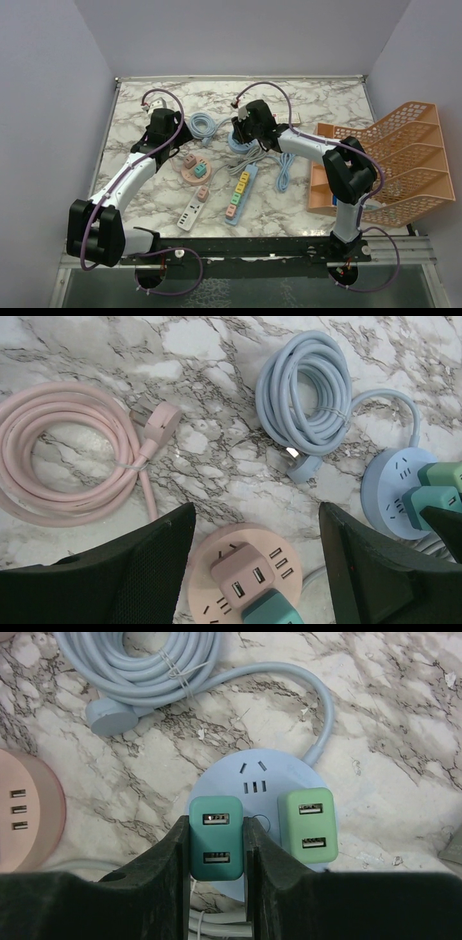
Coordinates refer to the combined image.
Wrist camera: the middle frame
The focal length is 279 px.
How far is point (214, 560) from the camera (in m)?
0.237
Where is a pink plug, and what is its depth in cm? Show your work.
Position in the image: (243, 572)
Endpoints: (220, 590), (266, 559)
Size in the image = √((266 − 220)² + (590 − 559)²) = 55 px
Real size ≈ 3.9 cm
Depth = focal length × real size ÷ size in the image = 279 × 3.9 ÷ 55 = 19.8 cm
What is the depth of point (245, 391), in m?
0.283
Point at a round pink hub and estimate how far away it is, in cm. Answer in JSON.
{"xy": [208, 563], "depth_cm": 24.1}
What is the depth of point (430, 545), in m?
0.330
